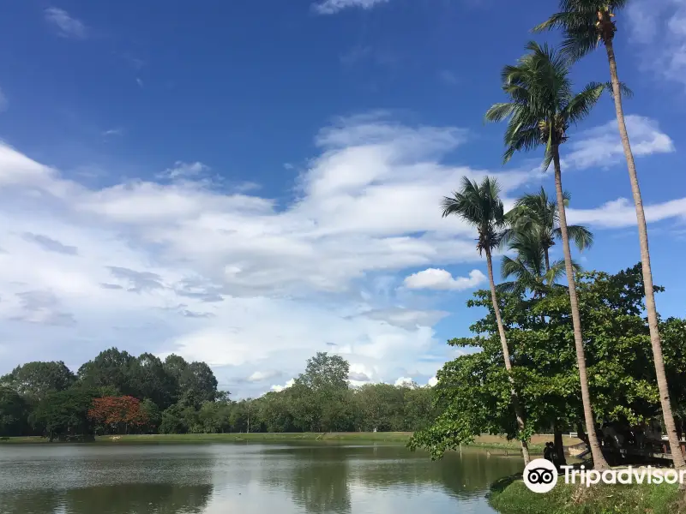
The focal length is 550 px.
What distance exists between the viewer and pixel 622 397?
2252 centimetres

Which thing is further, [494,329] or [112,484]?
[112,484]

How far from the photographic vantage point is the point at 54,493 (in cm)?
2940

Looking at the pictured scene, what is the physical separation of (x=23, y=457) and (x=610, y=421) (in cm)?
5748

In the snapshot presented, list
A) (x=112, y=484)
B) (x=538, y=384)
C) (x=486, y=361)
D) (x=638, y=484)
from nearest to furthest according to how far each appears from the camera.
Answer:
(x=638, y=484), (x=538, y=384), (x=486, y=361), (x=112, y=484)

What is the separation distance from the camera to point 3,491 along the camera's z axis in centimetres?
3001

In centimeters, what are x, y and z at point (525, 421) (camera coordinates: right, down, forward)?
(755, 681, 2320)

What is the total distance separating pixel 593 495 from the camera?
18.3 metres

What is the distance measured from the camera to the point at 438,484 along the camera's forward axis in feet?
102

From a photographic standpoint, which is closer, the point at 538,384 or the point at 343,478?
the point at 538,384

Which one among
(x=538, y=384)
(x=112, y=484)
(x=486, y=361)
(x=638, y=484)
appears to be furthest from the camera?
(x=112, y=484)

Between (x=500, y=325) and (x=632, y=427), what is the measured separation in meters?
8.58

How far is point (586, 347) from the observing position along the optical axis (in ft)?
77.3

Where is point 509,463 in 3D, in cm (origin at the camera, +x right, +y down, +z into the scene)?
(1287, 1599, 4315)

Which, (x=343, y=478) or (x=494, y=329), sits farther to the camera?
(x=343, y=478)

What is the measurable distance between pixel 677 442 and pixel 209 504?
19.7 metres

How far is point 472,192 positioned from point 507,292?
240 inches

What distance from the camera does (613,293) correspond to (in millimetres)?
24832

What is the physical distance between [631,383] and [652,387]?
36.6 inches

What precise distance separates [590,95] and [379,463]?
3485 centimetres

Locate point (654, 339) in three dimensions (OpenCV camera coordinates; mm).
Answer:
(9343, 2483, 16863)

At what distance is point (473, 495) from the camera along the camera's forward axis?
87.8ft

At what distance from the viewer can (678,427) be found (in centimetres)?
2783
